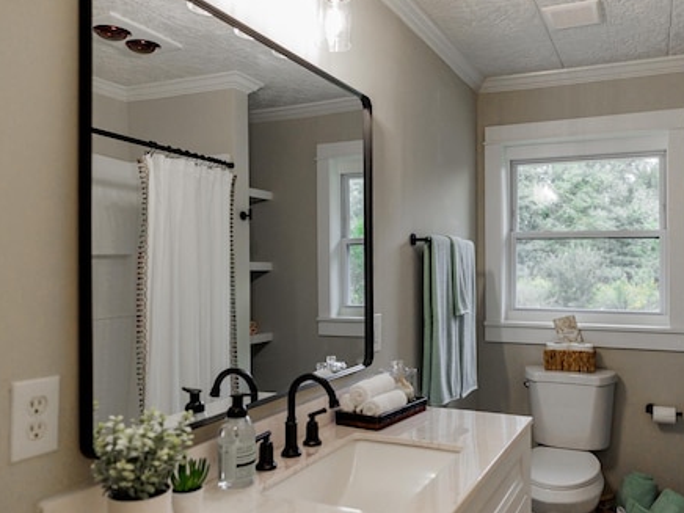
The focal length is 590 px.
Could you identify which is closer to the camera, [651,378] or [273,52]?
[273,52]

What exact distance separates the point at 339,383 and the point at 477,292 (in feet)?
5.33

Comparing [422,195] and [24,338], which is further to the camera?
[422,195]

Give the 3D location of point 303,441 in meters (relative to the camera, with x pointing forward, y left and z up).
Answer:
(1.58, 0.10, -0.49)

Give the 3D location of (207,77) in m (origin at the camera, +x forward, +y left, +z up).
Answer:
(1.43, 0.31, 0.41)

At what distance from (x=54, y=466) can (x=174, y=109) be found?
73 centimetres

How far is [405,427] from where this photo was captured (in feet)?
5.54

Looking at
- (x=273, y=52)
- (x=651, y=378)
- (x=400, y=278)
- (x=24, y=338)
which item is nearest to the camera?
(x=24, y=338)

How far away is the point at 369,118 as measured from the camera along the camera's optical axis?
6.76 feet

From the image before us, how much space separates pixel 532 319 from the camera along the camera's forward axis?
3232 millimetres

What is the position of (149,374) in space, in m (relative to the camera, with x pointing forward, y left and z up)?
(1.23, 0.38, -0.24)

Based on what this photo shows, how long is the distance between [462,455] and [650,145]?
233cm

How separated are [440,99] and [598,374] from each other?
5.16ft

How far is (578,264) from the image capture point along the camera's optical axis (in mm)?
3174

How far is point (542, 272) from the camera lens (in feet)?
10.7

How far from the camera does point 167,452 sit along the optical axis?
0.98m

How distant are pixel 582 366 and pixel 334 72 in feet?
6.39

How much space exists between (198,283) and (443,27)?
5.82 ft

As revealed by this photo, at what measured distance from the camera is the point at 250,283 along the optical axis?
156 cm

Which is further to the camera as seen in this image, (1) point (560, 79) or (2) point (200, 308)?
(1) point (560, 79)

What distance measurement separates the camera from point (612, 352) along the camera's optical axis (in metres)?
2.97

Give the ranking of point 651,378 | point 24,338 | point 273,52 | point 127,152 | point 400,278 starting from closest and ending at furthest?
point 24,338, point 127,152, point 273,52, point 400,278, point 651,378

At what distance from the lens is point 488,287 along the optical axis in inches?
129
